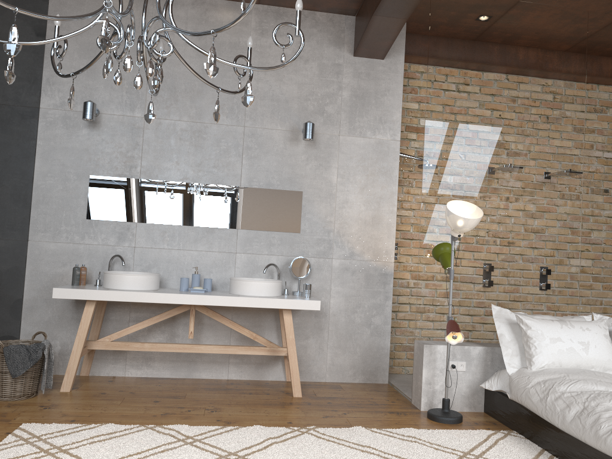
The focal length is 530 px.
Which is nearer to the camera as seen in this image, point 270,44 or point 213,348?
point 213,348

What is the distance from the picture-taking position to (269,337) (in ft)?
15.4

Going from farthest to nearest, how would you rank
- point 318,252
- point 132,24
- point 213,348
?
point 318,252 → point 213,348 → point 132,24

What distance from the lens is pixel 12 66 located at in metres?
2.30

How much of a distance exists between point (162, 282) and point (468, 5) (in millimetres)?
3475

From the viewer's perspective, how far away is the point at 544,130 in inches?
175

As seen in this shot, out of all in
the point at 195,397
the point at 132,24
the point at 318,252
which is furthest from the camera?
the point at 318,252

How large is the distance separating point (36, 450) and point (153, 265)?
6.57 ft

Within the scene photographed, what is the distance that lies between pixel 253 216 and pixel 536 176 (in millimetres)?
2429

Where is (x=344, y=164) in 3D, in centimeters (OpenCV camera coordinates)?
(35, -60, 485)

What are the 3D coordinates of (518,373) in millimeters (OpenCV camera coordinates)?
(1491, 1009, 3720)

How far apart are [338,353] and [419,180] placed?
193 cm

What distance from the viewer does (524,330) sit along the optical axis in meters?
3.82

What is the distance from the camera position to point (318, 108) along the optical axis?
4.84m

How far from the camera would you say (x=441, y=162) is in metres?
4.31

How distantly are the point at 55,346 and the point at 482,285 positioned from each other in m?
3.57

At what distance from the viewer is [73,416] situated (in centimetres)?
338

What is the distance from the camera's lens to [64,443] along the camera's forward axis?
289 cm

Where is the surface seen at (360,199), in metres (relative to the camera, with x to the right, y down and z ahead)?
(0.50, -0.28, 4.85)

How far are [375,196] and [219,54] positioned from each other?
6.25 ft

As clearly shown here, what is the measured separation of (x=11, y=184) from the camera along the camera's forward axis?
403 cm

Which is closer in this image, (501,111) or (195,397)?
(195,397)
